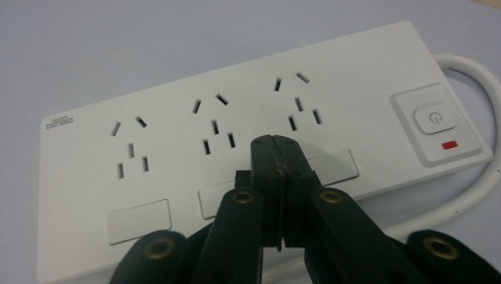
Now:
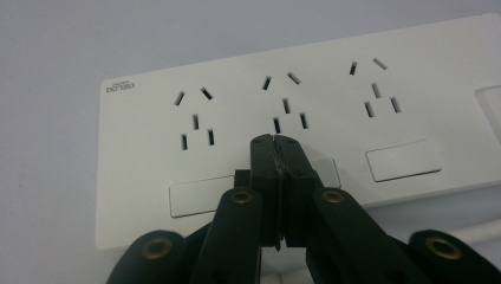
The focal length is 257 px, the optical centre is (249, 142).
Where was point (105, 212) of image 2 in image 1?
[46, 246]
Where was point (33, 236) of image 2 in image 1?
out of view
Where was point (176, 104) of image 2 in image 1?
[113, 135]
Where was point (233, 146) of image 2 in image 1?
[166, 170]
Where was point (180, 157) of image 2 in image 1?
[116, 186]
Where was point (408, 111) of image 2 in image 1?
[328, 122]
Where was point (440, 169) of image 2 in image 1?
[358, 175]
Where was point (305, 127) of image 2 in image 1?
[233, 146]
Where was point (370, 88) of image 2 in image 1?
[293, 102]
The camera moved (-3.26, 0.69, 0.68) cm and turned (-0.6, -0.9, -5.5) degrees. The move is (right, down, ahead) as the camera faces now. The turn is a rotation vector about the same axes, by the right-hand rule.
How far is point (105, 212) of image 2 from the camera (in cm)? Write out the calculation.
Same point in image 1: (46, 246)
Lens distortion: small
Corrected for the turn = (46, 246) rotated by (0.6, 0.9, 5.5) degrees = (45, 222)
Parallax in x = 45 - 105 = -60 px
Pixels from centre = 45 - 249 = -204 px
Depth = (focal length · move right - pixels from centre · move ahead) / parallax = (257 · (-3.26) - (-204) · 0.68) / (-60) = (-837.82 - (-138.72)) / (-60) = -699.1 / (-60) = 11.7 cm
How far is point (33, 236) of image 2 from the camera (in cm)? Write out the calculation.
Same point in image 1: out of view, so can't triangulate
Depth by eye ≈ 13.5 cm
